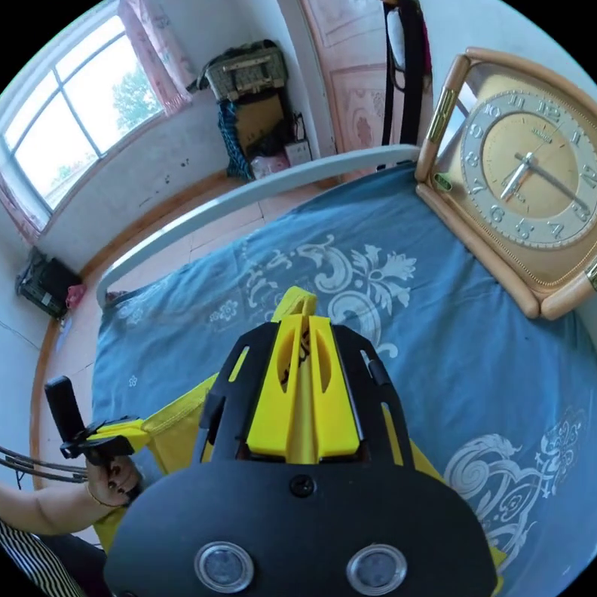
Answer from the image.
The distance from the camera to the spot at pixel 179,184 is 89.5 inches.
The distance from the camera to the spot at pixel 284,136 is 61.7 inches.
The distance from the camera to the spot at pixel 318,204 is 19.4 inches.
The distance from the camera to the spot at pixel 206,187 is 92.6 inches.
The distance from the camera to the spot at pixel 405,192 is 17.5 inches.
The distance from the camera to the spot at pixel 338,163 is 16.0 inches.
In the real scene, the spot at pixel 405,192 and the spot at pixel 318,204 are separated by 8.6 inches, point to point.
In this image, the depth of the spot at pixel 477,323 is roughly 10.2 inches.
